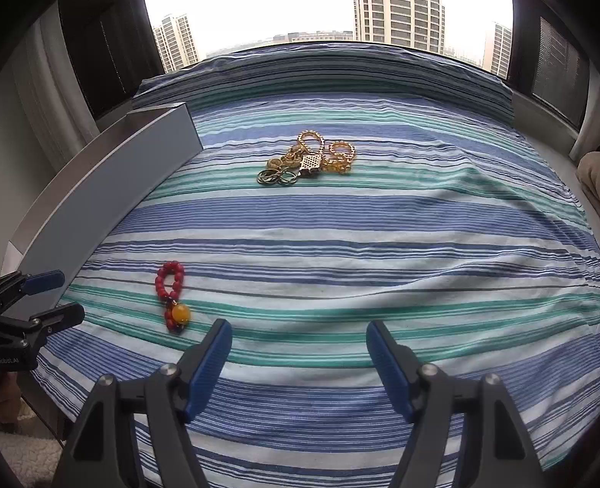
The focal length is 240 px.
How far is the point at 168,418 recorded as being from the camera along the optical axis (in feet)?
0.151

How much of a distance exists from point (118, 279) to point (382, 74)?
699 mm

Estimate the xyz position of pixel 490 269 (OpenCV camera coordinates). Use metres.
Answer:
(0.196, 0.023, 0.183)

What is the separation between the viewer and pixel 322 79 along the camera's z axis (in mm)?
502

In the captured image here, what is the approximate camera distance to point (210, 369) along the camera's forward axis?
8.0cm

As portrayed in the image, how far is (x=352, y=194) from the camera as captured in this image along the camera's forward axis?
266mm

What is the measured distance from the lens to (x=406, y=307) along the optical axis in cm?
17.7

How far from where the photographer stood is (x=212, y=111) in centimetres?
52.7

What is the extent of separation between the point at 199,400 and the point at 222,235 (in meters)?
0.200

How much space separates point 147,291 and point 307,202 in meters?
0.205

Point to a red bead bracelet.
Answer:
(170, 279)

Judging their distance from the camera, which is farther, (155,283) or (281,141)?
(281,141)

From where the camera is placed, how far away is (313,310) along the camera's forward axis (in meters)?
0.185

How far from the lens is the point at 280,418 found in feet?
0.441

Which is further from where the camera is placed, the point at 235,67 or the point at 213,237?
the point at 235,67

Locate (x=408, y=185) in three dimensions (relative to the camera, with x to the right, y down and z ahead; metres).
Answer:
(0.137, -0.075, 0.268)

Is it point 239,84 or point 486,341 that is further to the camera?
point 239,84

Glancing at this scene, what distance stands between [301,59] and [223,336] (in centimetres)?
64.2

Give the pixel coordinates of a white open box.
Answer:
(111, 208)
